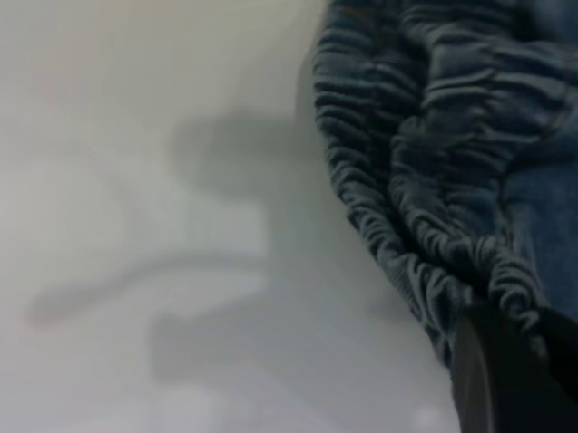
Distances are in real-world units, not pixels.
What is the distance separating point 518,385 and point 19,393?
23.5 cm

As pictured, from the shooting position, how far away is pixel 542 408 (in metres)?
0.086

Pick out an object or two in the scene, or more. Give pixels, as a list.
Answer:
- waistband (426, 180)

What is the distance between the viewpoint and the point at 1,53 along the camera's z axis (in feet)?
0.875

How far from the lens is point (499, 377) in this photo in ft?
0.312

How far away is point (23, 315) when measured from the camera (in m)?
0.257

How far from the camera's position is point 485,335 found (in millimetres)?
109

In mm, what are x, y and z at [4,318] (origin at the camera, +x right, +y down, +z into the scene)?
(-130, 47, 258)

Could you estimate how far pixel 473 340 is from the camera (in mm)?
111

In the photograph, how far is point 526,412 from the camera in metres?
0.084

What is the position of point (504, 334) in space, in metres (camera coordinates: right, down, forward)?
(0.042, 0.023, 0.109)

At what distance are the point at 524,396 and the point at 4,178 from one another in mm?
247

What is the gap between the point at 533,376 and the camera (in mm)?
96
